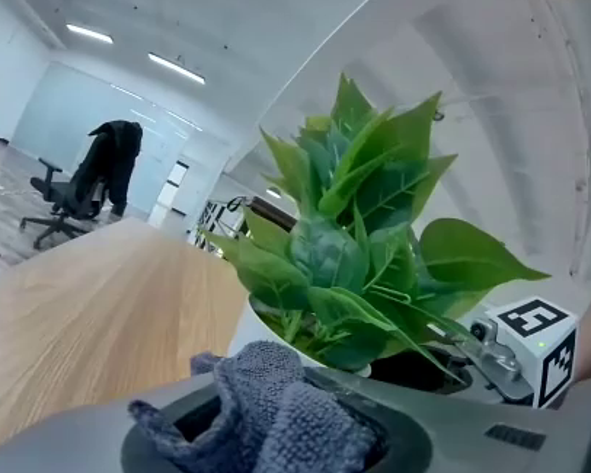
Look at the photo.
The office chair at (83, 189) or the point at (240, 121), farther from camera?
The point at (240, 121).
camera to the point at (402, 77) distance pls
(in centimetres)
268.1 cm.
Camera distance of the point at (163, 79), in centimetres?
375.6 cm.
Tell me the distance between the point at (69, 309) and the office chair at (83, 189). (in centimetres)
179.3 cm.
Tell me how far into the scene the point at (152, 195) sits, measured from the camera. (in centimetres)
436.6 cm.
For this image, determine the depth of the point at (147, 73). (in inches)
141.1 in.
